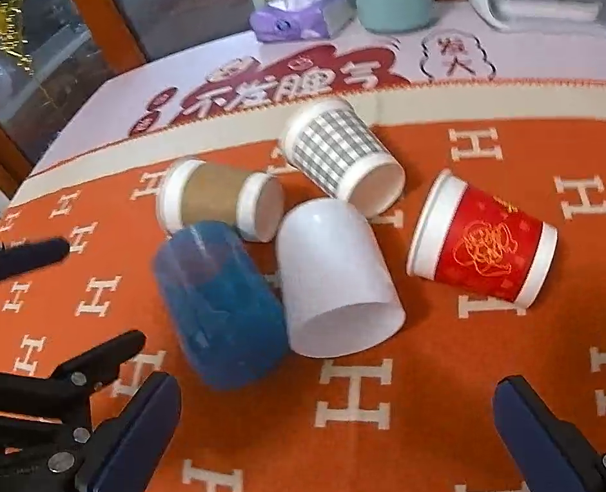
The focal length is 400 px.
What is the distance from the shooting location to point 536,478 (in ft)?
0.24

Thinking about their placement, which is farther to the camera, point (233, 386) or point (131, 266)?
point (131, 266)

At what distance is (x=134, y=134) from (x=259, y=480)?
508 millimetres

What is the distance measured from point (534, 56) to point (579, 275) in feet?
1.06

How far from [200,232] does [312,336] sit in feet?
0.34

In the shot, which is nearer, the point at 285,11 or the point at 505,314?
the point at 505,314

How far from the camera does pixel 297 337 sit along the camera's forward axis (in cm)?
22.0

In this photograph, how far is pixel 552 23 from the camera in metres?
0.41

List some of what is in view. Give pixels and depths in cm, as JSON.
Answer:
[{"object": "purple tissue box", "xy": [299, 14], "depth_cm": 52.9}, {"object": "blue plastic cup", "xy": [218, 307], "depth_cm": 23.0}, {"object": "red paper cup", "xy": [482, 243], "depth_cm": 20.1}, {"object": "brown cup", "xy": [218, 201], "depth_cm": 28.9}, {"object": "checked cup", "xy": [342, 155], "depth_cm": 27.6}, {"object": "white cup", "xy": [334, 286], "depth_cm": 21.2}]

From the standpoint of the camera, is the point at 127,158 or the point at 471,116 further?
the point at 127,158

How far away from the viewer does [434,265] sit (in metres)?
0.22

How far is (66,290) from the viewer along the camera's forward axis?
14.81 inches

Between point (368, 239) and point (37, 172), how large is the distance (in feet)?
2.21

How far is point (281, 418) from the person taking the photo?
9.15 inches

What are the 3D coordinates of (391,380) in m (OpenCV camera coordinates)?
(0.053, 0.082, 0.227)

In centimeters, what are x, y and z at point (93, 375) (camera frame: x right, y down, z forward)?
(-9.7, 5.7, 15.6)

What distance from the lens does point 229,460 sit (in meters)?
0.23

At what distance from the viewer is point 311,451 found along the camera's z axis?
0.21m
